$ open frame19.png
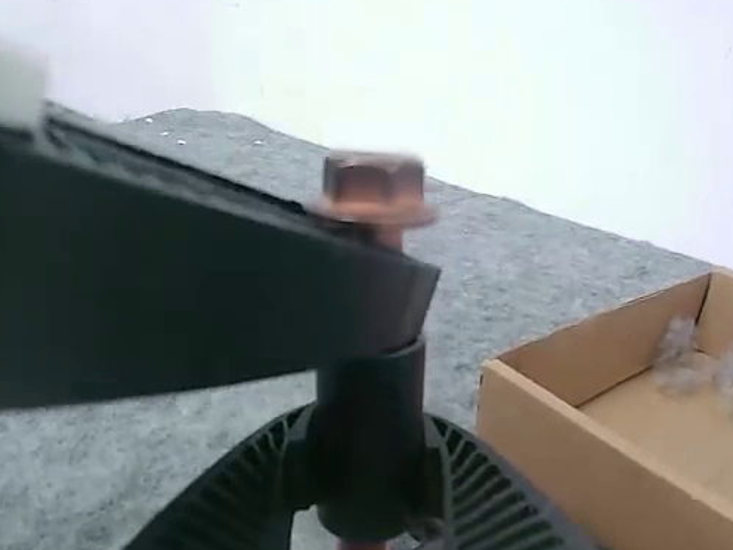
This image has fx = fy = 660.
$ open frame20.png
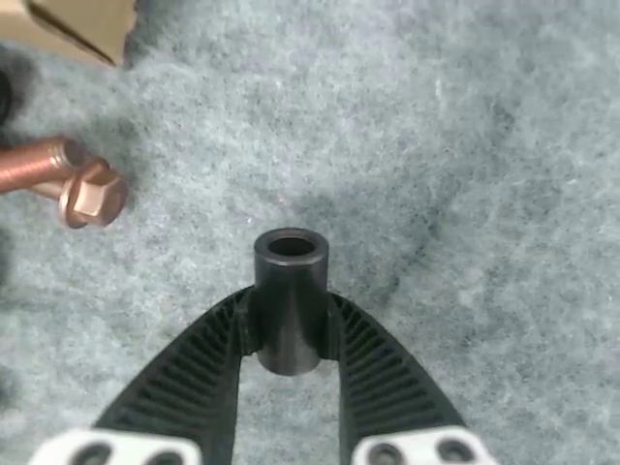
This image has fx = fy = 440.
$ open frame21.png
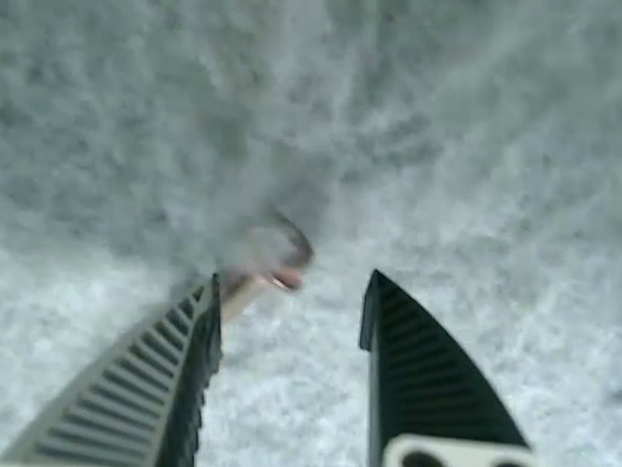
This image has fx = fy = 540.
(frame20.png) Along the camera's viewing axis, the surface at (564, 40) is 13cm out.
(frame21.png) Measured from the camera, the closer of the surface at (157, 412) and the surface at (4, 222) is the surface at (157, 412).
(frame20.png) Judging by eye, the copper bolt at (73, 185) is 11cm from the camera.
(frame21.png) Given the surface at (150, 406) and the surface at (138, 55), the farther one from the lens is the surface at (138, 55).
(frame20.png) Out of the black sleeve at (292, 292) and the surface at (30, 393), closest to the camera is the black sleeve at (292, 292).
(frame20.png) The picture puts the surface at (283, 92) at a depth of 13cm.
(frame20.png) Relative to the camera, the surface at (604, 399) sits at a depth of 14cm.
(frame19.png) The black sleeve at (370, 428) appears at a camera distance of 11cm.
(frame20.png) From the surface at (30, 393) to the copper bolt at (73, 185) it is 7cm.
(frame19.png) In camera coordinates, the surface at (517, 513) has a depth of 9cm.
